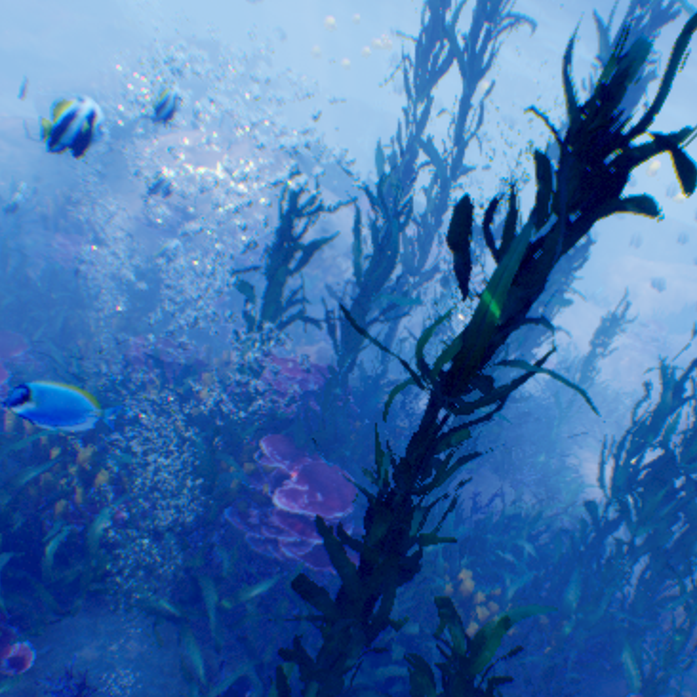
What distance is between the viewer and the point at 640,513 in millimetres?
6591

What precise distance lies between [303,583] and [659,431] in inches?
204

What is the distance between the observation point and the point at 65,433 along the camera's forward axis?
293 inches

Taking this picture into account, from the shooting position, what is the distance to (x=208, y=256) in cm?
1573

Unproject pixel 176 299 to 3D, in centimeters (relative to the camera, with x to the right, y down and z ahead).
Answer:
(-361, -93, 1434)

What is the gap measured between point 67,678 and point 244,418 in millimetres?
3757

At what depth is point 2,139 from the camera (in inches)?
707

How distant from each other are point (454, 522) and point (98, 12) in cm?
4246

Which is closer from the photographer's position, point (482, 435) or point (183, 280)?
point (482, 435)

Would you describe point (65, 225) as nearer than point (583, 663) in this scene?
No

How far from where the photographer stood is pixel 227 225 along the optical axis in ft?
53.9

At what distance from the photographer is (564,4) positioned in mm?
27976

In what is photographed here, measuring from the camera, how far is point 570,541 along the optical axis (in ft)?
24.5

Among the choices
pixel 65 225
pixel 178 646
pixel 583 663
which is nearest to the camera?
pixel 178 646

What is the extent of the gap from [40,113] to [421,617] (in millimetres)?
27673

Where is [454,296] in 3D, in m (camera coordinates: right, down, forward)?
(1.64, -0.73, 9.14)

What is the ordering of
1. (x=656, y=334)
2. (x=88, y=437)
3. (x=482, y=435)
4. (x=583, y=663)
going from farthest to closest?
(x=656, y=334) > (x=482, y=435) > (x=88, y=437) > (x=583, y=663)

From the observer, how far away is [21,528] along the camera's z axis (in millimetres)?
6238

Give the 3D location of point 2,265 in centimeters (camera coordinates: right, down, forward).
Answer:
(-628, -140, 1286)

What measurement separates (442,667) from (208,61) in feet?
103

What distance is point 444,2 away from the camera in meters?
9.12

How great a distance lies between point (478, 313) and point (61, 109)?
4.57 metres

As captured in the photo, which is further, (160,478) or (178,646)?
(160,478)
